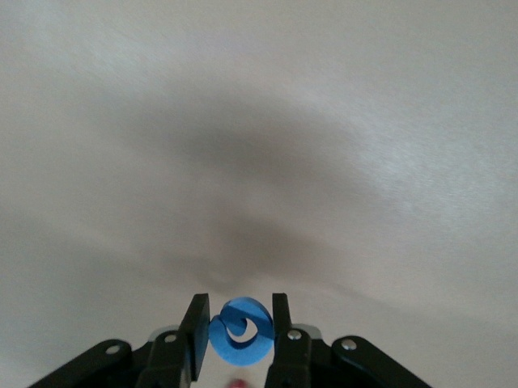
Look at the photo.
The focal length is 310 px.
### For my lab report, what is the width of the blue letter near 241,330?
About 0.031 meters

